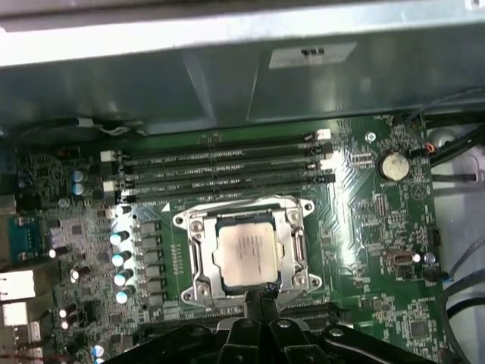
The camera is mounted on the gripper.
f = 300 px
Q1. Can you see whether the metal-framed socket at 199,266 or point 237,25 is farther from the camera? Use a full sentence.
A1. Between point 237,25 and the metal-framed socket at 199,266, the one that lies farther from the camera is the metal-framed socket at 199,266.

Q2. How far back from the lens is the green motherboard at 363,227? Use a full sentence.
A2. The distance between the lens and the green motherboard at 363,227 is 224 millimeters.

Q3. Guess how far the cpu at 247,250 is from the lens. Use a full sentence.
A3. The cpu at 247,250 appears at a camera distance of 213 millimeters.

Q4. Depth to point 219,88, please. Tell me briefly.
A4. Point 219,88 sits 140 millimeters from the camera.

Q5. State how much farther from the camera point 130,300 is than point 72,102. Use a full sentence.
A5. The additional distance from the camera to point 130,300, beyond point 72,102, is 75 millimeters.

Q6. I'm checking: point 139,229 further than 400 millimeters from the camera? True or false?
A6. false

